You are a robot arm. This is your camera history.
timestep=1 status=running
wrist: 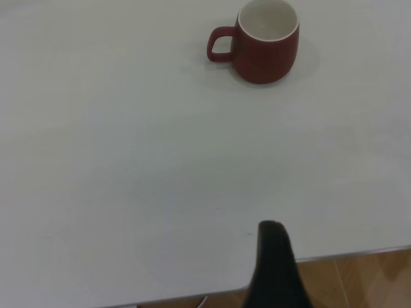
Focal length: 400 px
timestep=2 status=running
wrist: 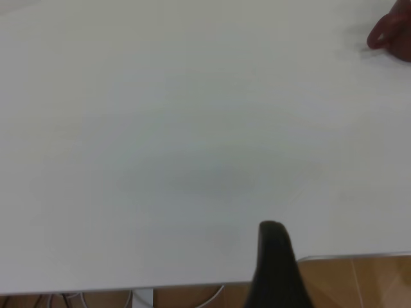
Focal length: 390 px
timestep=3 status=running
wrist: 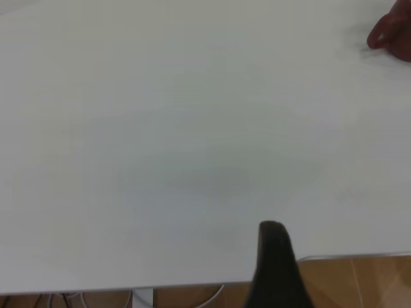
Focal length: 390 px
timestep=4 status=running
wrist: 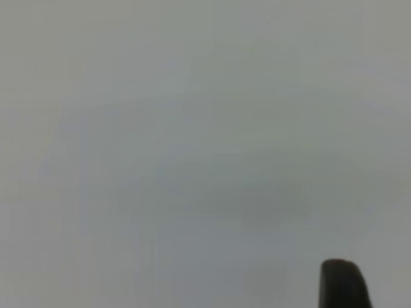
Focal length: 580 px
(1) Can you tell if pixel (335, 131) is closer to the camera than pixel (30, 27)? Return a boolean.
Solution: true
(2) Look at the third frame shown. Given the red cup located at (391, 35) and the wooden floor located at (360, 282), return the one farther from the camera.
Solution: wooden floor
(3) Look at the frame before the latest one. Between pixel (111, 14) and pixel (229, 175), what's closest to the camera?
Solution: pixel (229, 175)
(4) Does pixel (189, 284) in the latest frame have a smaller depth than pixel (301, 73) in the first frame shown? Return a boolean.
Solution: true
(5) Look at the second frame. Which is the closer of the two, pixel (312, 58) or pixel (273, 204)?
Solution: pixel (273, 204)
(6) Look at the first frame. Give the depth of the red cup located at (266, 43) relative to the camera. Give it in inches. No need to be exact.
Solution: 19
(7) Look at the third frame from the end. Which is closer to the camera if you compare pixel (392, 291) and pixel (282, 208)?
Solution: pixel (282, 208)
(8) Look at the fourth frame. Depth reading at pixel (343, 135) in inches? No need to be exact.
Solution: 20
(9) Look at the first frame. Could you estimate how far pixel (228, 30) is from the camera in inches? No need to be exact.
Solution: 20
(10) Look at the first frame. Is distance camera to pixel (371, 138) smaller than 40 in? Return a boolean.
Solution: true
